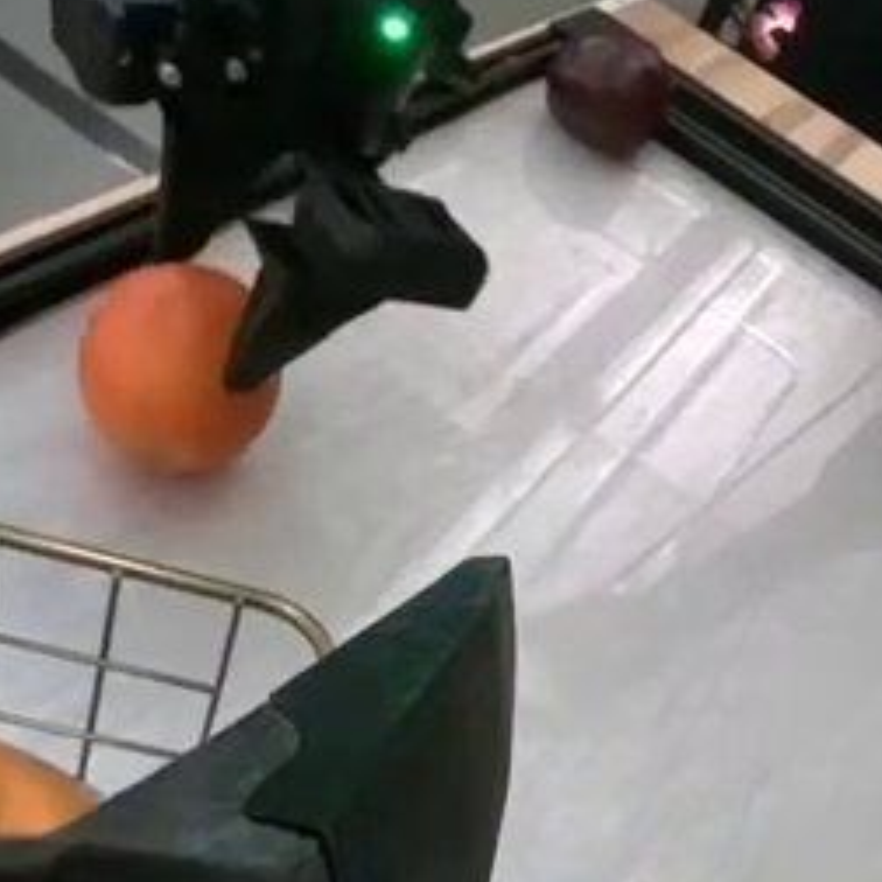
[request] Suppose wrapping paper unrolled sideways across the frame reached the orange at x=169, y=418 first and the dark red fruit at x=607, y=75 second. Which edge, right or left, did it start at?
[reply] left
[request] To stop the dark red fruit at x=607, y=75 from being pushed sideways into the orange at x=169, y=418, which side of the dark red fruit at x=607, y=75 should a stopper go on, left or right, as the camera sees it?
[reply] left
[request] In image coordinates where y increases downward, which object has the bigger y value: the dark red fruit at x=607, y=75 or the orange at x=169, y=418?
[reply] the orange
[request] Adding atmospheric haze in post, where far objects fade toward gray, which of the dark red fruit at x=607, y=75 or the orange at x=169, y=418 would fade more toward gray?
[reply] the dark red fruit
